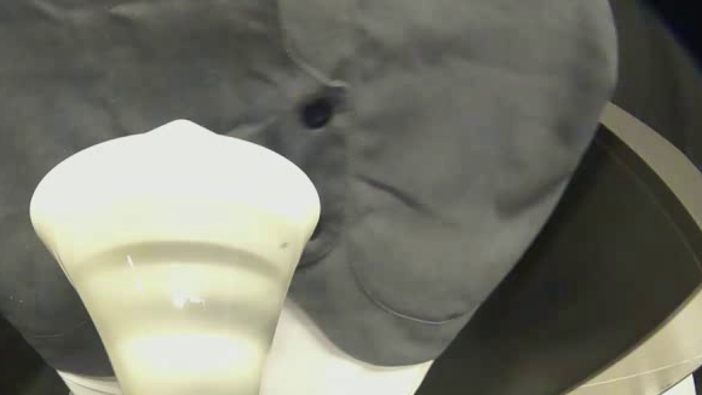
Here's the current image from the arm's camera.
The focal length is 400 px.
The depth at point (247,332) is 0.117 metres.
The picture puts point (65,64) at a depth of 0.142 metres.
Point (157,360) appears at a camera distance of 0.097 metres.
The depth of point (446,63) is 0.193 metres.
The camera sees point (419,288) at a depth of 0.258 metres.
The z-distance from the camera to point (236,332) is 0.114 metres.
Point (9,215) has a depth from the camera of 0.158 metres.
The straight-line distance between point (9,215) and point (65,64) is 0.103 metres.
